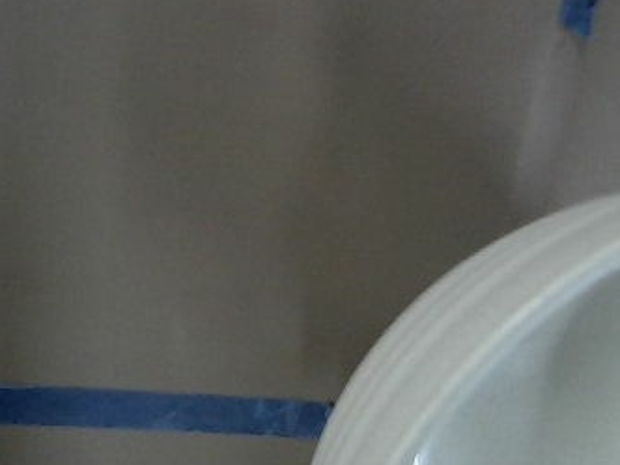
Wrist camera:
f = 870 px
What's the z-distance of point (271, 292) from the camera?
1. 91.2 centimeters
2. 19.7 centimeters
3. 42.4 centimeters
2
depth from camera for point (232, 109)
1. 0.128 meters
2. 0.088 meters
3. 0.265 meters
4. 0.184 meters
4
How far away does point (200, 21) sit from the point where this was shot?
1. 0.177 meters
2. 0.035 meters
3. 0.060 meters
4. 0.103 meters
1
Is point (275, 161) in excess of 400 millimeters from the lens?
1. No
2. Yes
1
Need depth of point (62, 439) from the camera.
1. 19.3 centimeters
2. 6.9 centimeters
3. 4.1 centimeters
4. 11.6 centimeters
1
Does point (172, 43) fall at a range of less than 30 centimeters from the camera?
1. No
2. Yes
2
